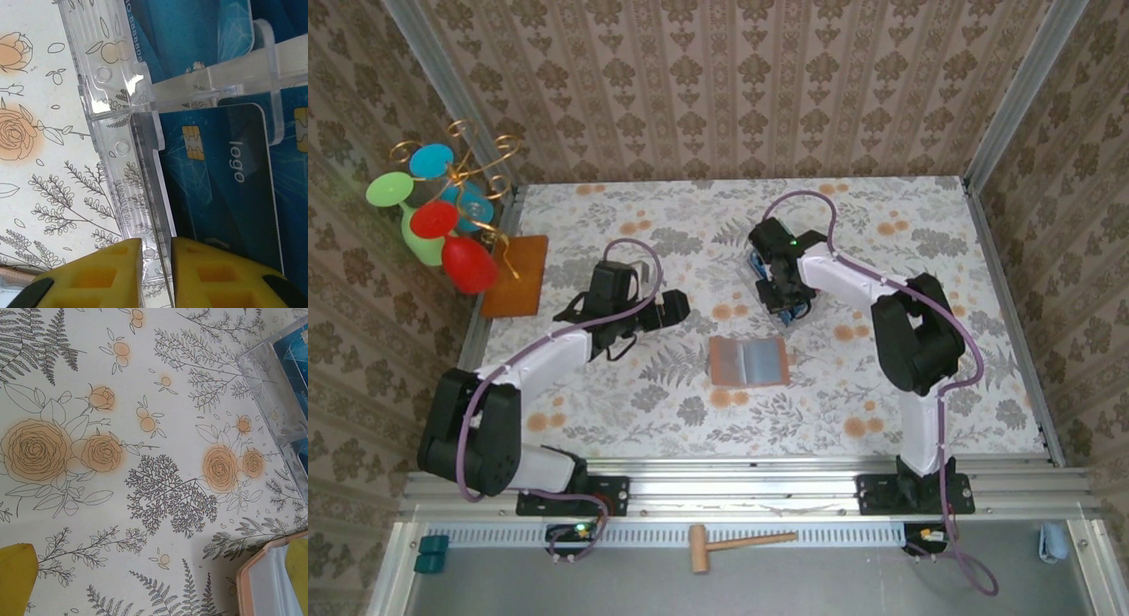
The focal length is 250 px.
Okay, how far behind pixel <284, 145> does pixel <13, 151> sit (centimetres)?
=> 7.0
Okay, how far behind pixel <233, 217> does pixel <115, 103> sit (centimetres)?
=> 4.9
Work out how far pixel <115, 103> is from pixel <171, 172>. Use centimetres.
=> 5.0
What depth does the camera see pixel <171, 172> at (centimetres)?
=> 9.4
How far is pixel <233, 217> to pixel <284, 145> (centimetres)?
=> 2.8
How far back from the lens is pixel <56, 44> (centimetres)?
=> 11.7
